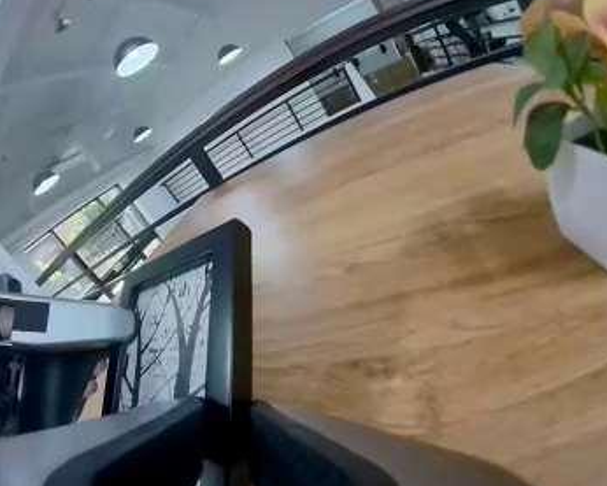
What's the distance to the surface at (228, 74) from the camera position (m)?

~5.143 metres

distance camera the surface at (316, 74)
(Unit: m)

~0.792 metres

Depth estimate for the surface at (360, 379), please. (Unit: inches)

~5.5 inches

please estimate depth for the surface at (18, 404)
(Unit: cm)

~9.3 centimetres

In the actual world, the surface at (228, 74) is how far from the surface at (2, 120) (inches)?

~172.5 inches

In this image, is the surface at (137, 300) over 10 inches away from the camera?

no

